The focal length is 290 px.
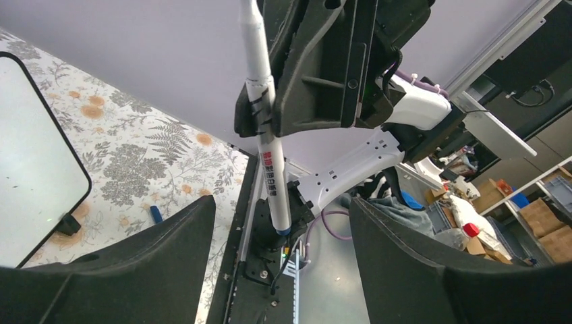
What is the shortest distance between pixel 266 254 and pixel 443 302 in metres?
0.531

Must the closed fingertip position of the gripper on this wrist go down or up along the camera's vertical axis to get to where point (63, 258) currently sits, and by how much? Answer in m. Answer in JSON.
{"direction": "down", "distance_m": 0.107}

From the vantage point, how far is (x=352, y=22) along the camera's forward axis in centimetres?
16.2

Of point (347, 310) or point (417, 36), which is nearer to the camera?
point (347, 310)

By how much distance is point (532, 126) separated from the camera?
3.896m

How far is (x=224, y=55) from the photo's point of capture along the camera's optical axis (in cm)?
69.0

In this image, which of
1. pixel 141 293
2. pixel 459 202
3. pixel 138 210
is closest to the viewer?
pixel 141 293

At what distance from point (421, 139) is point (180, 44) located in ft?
1.860

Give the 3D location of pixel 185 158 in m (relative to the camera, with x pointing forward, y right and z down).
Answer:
(0.641, -0.226, -0.014)

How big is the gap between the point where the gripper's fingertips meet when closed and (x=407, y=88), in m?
0.306

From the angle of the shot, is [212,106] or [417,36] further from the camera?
[212,106]

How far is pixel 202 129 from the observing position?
0.795 meters

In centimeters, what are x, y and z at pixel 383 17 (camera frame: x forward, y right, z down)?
(23.1, 7.7, -11.9)

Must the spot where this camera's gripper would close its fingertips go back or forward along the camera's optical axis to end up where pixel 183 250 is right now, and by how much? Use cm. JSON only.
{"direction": "back", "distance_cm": 4.8}

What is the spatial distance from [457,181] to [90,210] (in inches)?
177.65

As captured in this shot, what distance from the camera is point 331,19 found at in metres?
0.140

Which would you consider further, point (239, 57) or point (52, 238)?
point (239, 57)

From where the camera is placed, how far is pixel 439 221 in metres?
3.168

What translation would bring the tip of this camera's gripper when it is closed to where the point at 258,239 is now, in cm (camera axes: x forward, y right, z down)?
(42.1, -5.4, 12.8)

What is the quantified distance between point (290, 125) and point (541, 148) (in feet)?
16.895

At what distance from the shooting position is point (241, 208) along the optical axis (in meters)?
0.632

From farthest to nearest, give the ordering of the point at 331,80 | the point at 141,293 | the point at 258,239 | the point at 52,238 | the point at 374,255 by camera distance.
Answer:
the point at 258,239 → the point at 52,238 → the point at 331,80 → the point at 374,255 → the point at 141,293

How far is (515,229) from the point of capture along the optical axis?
3603 millimetres

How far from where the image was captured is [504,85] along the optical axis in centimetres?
77.9

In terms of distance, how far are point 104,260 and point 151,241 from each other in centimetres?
1.9

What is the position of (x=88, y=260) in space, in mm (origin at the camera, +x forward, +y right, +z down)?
(68, -47, 23)

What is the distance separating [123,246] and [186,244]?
2.5 cm
